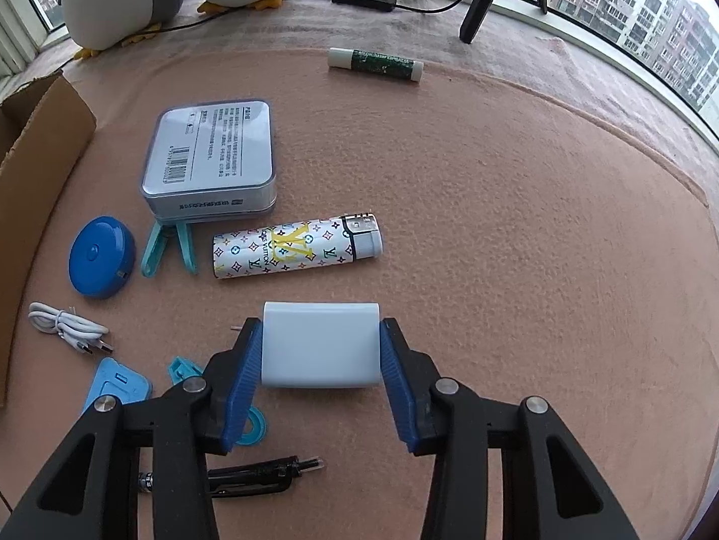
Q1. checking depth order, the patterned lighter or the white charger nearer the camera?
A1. the white charger

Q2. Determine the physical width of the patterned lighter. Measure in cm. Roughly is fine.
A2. 2cm

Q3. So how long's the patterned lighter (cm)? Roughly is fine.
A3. 8cm

